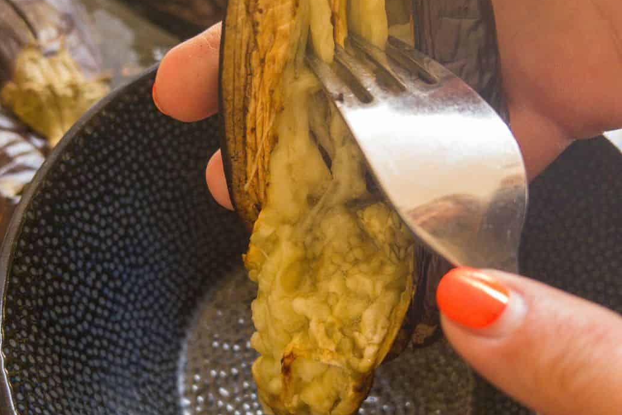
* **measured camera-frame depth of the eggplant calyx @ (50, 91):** 494 millimetres.
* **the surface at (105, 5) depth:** 552 millimetres.
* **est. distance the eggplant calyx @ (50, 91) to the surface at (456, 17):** 210 millimetres.
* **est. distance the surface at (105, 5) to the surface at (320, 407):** 274 millimetres.
